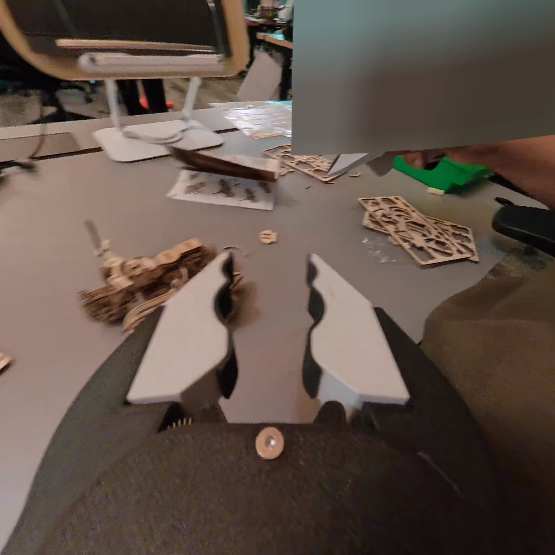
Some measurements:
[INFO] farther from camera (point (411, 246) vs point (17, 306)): point (411, 246)
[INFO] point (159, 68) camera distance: 366 mm
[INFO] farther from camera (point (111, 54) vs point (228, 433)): point (111, 54)
